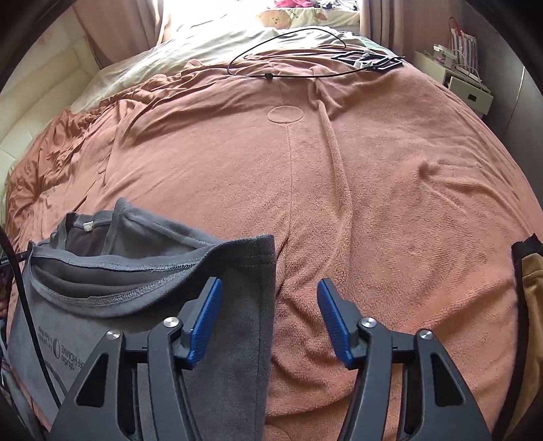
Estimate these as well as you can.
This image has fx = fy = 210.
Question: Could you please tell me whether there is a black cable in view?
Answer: Yes, there is a black cable near the top of the photo.

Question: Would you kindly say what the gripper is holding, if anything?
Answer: Nothing

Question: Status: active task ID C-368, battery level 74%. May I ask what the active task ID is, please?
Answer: The active task ID is C-368.

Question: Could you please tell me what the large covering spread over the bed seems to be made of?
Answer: Wrinkled fabric

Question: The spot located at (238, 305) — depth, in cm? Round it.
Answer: 15

